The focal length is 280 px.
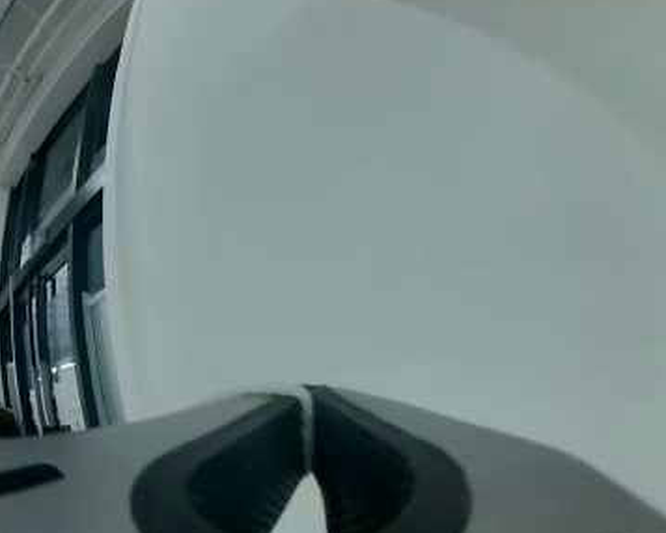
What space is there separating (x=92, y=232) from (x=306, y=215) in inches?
74.07

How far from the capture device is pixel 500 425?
0.44m

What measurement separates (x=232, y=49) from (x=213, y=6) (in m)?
0.47

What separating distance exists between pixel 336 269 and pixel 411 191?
0.22 meters

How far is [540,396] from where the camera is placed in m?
0.42

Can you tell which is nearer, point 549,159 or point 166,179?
point 549,159

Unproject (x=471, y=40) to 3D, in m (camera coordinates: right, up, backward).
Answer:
(0.355, 0.554, -0.541)

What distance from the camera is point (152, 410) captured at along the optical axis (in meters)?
0.70

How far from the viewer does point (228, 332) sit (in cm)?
64.9

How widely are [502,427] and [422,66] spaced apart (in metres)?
0.79

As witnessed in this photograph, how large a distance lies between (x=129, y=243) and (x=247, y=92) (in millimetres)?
642

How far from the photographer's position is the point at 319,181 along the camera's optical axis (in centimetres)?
61.9

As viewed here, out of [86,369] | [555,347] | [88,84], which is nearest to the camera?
[555,347]

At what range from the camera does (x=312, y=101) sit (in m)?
0.66

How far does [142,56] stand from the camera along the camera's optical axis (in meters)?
1.06

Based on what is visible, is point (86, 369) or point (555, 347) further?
point (86, 369)

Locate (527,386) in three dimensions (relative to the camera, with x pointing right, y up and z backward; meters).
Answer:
(0.345, -0.217, -0.434)

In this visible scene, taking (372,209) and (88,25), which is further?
(88,25)

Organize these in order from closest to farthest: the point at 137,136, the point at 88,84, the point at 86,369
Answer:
the point at 137,136 < the point at 86,369 < the point at 88,84

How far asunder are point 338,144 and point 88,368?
188.5 centimetres

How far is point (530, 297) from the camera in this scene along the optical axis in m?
0.45

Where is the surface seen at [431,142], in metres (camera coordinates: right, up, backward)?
(0.212, 0.258, -0.547)

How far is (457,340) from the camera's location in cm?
48.6
